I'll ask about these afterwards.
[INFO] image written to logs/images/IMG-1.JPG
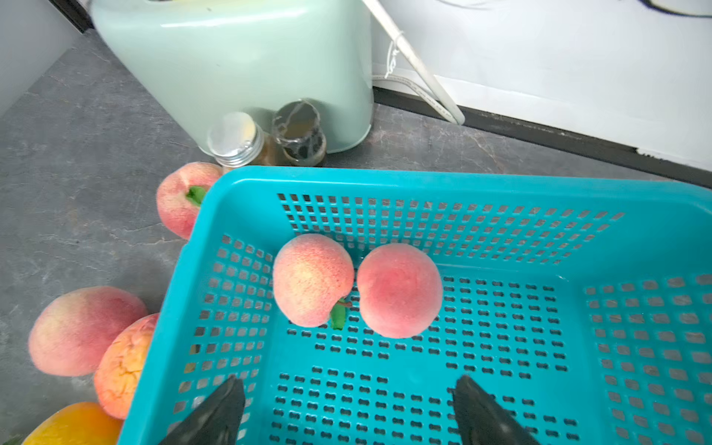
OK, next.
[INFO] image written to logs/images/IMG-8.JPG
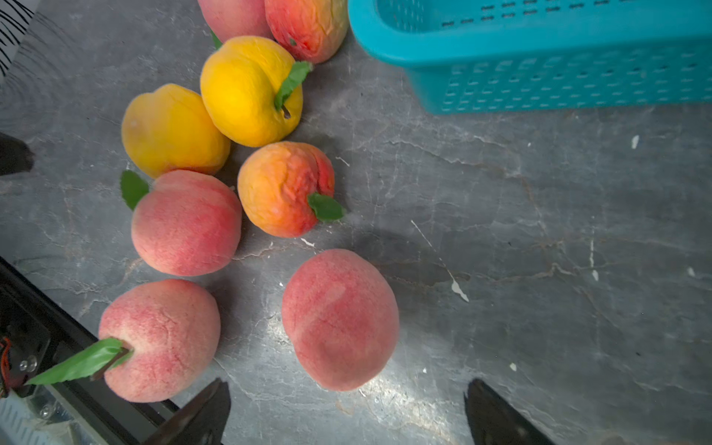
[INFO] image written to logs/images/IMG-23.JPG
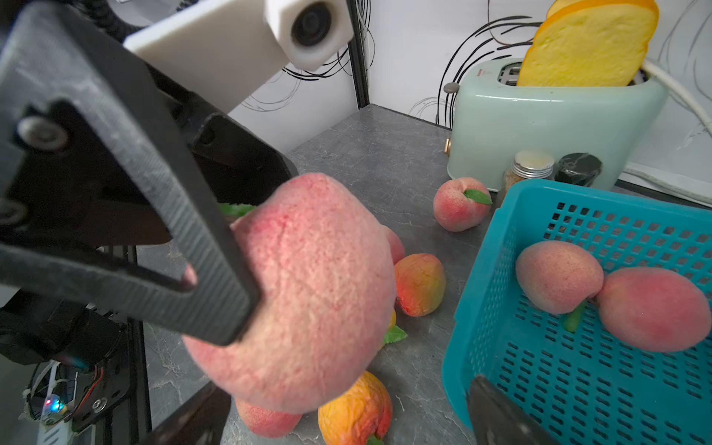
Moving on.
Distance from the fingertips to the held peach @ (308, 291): 5 centimeters.
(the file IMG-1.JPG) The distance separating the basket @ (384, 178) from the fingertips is 12 centimeters.
